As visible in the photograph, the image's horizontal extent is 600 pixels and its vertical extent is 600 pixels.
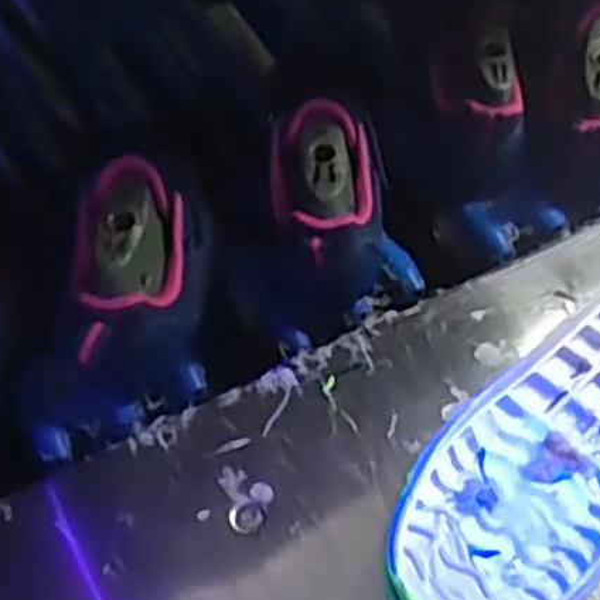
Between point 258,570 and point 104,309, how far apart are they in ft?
0.461

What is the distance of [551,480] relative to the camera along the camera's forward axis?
430mm

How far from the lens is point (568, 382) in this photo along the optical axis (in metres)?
0.460

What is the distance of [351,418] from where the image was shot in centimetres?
46.0

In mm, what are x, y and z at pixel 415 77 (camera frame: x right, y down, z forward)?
(75, -144, 639)

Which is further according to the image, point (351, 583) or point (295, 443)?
point (295, 443)

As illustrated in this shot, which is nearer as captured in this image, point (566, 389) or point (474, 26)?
point (566, 389)

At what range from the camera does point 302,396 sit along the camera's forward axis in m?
0.468

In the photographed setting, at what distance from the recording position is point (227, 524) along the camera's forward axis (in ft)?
1.410

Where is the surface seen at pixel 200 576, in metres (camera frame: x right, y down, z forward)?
(-0.043, 0.120, 0.415)

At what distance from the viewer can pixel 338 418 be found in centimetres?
46.1

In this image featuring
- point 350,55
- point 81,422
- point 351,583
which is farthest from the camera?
point 350,55

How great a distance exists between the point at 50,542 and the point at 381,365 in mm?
177

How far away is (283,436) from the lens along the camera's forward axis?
0.454m

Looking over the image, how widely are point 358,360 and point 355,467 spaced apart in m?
0.061

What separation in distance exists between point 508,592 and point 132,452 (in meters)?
0.181

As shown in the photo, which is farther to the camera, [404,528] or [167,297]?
[167,297]

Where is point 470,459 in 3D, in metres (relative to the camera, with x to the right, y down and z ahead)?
(0.078, 0.073, 0.437)

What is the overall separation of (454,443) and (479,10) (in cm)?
28.1

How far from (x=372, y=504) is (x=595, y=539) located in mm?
99

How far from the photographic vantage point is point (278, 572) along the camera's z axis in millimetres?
415

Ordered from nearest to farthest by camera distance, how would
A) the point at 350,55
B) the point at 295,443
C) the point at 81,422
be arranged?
the point at 295,443, the point at 81,422, the point at 350,55

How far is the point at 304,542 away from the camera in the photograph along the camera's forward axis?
16.63 inches
